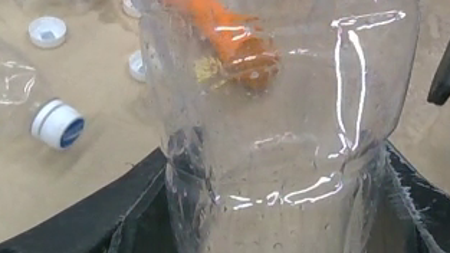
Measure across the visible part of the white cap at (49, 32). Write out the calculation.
Actual span ≈ 3.1 cm
Edges: (29, 32), (66, 32)
Apparent span = 66 - 29 = 37 px
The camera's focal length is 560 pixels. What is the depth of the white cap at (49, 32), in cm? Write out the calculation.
Depth = focal length · actual span / apparent span = 560 · 3.1 / 37 = 46.9 cm
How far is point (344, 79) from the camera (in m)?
0.094
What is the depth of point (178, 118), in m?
0.092
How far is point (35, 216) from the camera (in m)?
0.385
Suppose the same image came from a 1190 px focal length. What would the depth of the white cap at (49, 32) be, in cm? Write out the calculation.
Depth = focal length · actual span / apparent span = 1190 · 3.1 / 37 = 99.7 cm
